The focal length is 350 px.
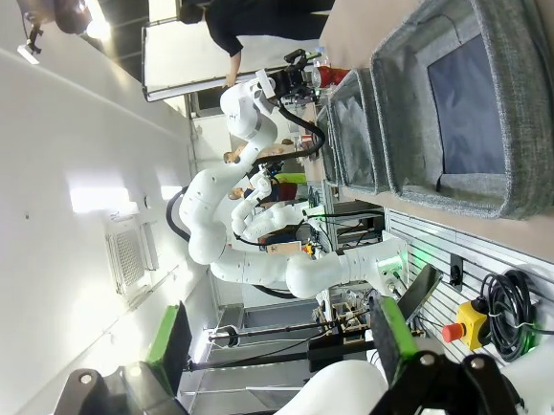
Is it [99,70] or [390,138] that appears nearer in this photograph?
[390,138]

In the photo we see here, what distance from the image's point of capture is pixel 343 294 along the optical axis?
8.895 ft

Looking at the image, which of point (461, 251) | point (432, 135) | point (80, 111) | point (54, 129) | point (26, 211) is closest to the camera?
point (432, 135)

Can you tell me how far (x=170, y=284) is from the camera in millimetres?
4065

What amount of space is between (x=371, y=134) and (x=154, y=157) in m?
4.189

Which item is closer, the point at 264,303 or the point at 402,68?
the point at 402,68

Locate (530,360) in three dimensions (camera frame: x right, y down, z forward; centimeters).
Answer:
(34.7, 20.5, 34.9)

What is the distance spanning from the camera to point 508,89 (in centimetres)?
21.3

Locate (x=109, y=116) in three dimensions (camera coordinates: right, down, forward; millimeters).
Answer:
(-1672, -925, 3118)

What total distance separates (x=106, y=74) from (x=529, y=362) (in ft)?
12.525

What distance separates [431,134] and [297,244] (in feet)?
8.706

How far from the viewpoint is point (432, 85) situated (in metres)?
0.447

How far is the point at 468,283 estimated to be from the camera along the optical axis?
0.675m

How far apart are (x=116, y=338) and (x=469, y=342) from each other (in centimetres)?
271.0

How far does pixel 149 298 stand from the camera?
11.008 feet

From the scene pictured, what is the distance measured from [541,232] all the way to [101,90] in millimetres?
3573

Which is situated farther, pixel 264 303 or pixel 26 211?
pixel 264 303

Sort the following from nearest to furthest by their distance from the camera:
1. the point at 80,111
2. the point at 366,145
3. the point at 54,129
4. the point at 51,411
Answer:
the point at 366,145 → the point at 51,411 → the point at 54,129 → the point at 80,111

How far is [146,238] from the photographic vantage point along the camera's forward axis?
3.605 metres

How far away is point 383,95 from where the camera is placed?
19.09 inches

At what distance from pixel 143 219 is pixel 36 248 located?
185.0 centimetres

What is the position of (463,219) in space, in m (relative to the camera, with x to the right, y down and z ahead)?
(0.265, 0.016, 0.444)

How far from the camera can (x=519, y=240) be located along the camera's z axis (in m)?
0.322
